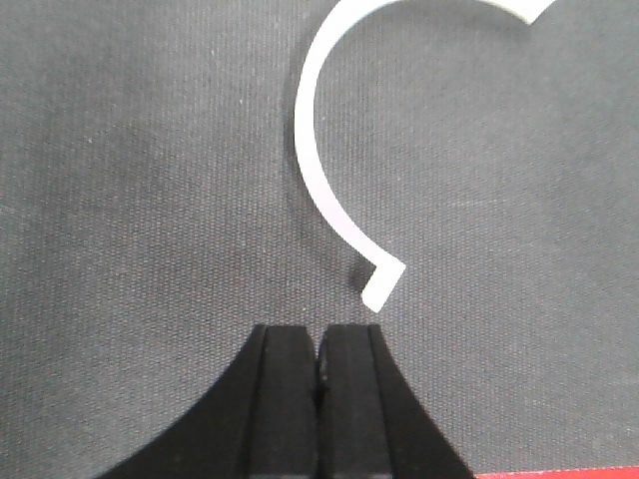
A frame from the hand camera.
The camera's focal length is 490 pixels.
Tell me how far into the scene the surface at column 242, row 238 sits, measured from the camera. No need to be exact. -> 233 millimetres
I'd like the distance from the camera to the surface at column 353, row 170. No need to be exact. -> 244 millimetres
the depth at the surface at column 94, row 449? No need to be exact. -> 217 millimetres
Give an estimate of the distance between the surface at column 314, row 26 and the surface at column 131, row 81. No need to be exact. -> 92 millimetres
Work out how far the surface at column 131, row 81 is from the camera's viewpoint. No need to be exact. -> 231 millimetres
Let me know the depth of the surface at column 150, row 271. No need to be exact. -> 226 millimetres
